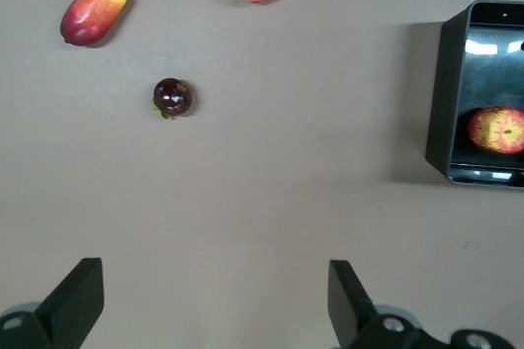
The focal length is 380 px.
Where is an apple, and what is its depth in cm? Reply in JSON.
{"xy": [500, 130], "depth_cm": 53.4}
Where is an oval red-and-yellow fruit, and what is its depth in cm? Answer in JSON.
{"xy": [90, 16], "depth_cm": 58.2}
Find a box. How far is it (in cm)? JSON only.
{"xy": [487, 68], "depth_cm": 58.9}
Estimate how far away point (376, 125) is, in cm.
61.5
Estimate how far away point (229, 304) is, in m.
0.675
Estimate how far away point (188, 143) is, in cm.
64.6
